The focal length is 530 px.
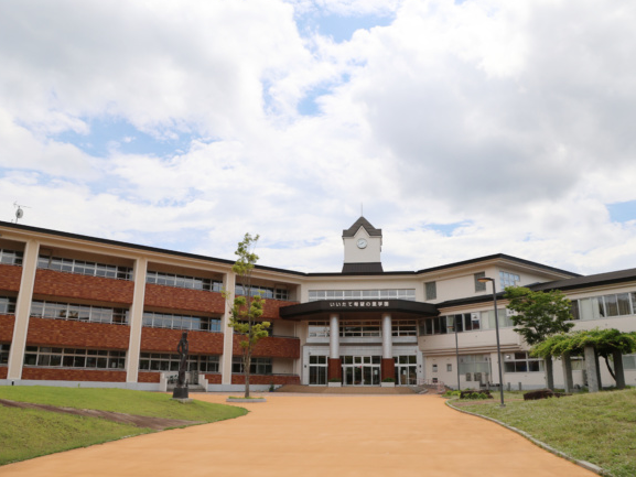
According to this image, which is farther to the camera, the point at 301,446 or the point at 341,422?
the point at 341,422

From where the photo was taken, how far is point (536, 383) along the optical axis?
121 feet

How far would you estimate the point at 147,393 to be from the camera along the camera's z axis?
77.4 feet

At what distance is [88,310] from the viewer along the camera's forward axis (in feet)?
128

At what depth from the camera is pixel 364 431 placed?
52.2ft

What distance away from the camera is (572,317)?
113 ft

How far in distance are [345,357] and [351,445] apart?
34853 mm

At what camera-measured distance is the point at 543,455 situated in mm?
11014

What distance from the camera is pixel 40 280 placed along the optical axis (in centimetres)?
3550

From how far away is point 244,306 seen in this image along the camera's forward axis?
37.1 metres

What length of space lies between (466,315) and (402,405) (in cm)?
1776

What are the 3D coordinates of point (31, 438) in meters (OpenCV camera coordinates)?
(-6.66, 4.66, 12.16)

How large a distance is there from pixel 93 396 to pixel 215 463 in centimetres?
1036

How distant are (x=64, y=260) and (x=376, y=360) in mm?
26826

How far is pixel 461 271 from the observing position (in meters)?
45.8

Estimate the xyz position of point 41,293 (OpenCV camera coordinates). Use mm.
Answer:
(-18717, 3738, 35438)

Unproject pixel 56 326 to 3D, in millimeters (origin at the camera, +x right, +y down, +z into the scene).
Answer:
(-17766, 6006, 35640)

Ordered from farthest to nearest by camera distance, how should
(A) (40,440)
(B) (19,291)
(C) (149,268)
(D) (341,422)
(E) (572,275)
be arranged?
(E) (572,275), (C) (149,268), (B) (19,291), (D) (341,422), (A) (40,440)

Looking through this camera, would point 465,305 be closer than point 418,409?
No

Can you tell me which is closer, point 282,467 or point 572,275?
point 282,467

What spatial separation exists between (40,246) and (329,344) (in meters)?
24.8

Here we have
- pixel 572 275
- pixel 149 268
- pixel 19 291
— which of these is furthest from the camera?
pixel 572 275

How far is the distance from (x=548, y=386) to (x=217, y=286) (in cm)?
2745
